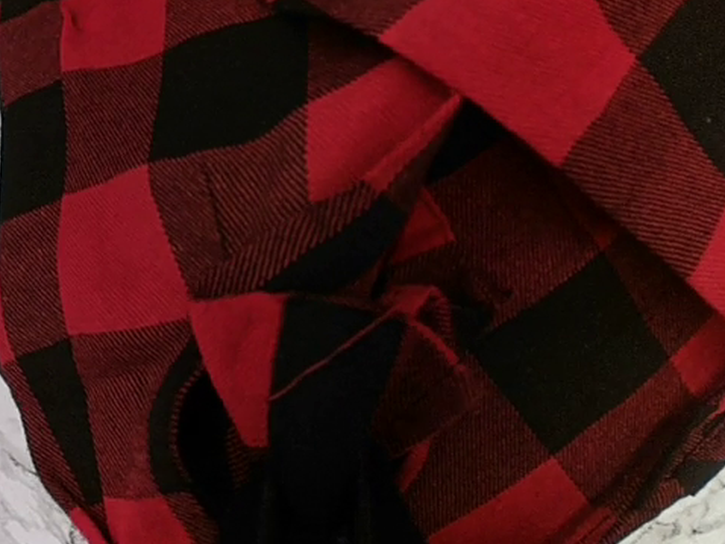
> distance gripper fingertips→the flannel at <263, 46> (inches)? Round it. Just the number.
4
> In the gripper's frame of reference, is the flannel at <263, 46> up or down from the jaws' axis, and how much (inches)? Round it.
up 3
